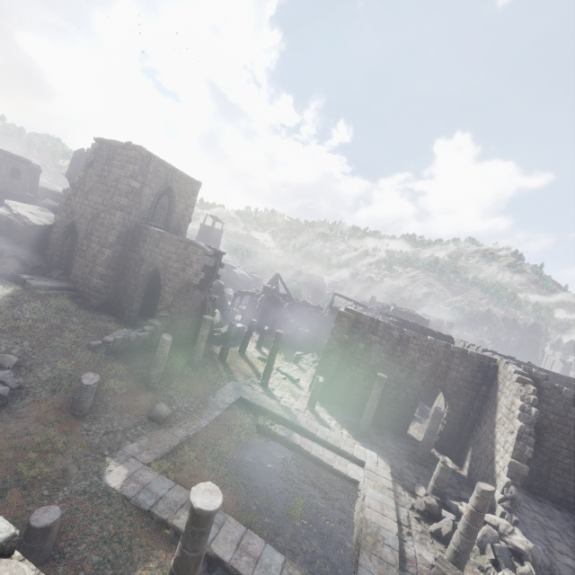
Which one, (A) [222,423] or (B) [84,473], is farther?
(A) [222,423]

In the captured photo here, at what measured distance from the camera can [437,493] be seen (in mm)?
13062

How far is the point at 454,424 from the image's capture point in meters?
18.6

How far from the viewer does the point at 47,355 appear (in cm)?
1220

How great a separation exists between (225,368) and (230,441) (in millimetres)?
6933

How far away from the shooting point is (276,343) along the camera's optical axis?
19.2 m

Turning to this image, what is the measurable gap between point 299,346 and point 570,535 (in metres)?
22.4

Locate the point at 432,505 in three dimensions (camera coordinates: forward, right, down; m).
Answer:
(12.20, 6.15, 9.24)

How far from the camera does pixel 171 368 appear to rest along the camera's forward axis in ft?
52.6

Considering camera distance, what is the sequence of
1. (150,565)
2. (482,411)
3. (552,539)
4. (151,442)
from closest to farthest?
1. (150,565)
2. (151,442)
3. (552,539)
4. (482,411)

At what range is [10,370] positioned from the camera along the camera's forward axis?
10.4m

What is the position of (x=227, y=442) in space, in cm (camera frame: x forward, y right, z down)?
(1292, -269, 697)

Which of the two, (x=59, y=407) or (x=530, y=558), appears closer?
(x=59, y=407)

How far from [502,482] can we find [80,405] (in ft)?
60.2

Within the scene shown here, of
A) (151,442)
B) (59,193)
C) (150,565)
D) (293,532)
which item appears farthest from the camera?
(59,193)

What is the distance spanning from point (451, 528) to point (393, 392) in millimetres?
8789

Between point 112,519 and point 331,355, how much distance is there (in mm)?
15200

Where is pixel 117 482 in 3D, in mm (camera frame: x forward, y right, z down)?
(8992, -5325, 6084)

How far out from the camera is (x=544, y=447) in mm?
17219

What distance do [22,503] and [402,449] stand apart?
17.7 meters

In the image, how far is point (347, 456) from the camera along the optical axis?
14.7 meters

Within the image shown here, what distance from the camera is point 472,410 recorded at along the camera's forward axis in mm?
18156

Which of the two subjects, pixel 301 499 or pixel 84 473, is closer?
pixel 84 473
